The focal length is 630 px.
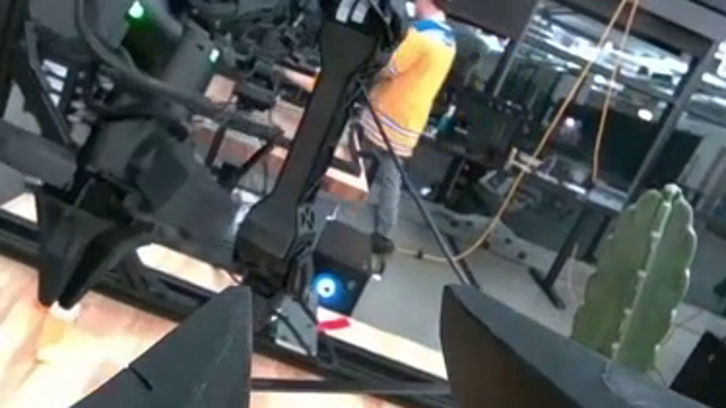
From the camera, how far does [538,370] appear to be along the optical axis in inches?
3.06

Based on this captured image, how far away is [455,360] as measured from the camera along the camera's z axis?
0.10 metres

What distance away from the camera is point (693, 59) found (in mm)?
4595

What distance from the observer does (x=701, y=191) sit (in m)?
4.81

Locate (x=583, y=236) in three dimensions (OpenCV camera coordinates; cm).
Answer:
(157.3, 23.1, 470.1)

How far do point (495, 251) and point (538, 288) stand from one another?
43.4 cm

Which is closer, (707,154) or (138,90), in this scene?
(138,90)

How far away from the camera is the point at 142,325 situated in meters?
0.67

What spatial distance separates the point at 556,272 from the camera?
4592 mm

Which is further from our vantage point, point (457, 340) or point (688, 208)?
point (688, 208)

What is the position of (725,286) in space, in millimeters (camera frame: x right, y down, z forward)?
(2683, 617, 4938)

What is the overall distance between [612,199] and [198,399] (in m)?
4.88

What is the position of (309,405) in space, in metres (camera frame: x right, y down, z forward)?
(-0.058, 0.214, 0.665)

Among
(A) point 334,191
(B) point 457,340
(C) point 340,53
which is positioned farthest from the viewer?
(A) point 334,191

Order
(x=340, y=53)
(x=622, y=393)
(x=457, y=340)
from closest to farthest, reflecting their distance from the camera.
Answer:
(x=622, y=393), (x=457, y=340), (x=340, y=53)

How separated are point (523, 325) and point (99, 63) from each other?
0.33 m

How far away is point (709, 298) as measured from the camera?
16.270ft

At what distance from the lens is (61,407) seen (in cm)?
50.3

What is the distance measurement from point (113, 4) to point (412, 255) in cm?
382.2

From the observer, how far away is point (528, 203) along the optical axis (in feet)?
15.15

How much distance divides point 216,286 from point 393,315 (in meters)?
2.39

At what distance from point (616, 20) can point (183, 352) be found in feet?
16.17
